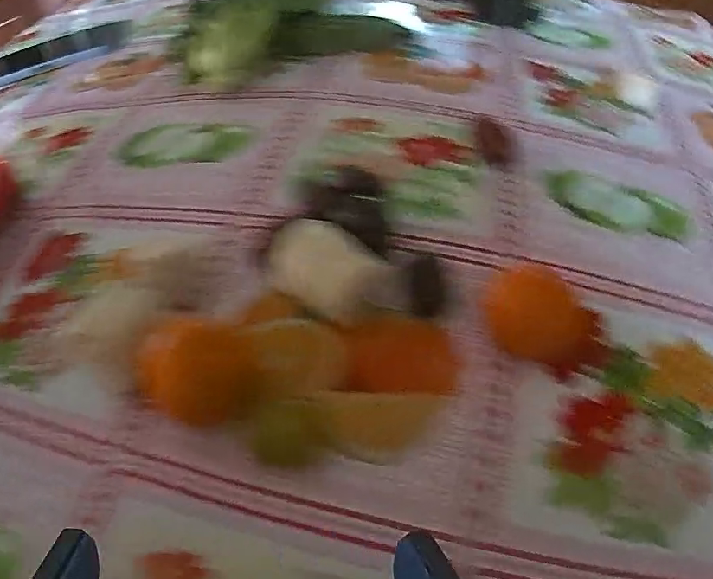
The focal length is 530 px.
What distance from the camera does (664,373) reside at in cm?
18.5

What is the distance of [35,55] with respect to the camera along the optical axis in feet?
1.436

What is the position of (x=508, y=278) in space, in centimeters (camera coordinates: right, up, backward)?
(5.3, 0.5, -18.1)

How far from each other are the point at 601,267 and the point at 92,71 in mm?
419

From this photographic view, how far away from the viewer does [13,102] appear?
0.386 metres

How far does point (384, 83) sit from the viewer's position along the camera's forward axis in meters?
0.330

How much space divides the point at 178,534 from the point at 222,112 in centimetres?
25.3

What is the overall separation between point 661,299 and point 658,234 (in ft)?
0.147

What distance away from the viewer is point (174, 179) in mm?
268

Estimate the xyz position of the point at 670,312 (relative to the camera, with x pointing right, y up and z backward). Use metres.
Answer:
(0.139, -0.002, -0.205)

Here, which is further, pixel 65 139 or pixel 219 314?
pixel 65 139

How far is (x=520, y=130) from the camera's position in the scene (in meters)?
0.294

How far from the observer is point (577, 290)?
0.695 feet

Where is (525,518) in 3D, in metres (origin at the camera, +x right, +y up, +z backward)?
(0.056, -0.068, -0.150)

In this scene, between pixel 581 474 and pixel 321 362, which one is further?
pixel 321 362

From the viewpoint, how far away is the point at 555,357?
0.178 meters

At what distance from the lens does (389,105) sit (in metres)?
0.310

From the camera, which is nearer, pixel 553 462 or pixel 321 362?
pixel 553 462

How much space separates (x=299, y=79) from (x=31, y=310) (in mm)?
226

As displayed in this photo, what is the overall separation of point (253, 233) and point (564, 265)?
0.451 ft

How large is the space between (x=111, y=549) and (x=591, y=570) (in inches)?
6.10

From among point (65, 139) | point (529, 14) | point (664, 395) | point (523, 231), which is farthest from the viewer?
point (529, 14)

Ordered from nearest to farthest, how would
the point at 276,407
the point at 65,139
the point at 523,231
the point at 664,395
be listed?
the point at 276,407, the point at 664,395, the point at 523,231, the point at 65,139
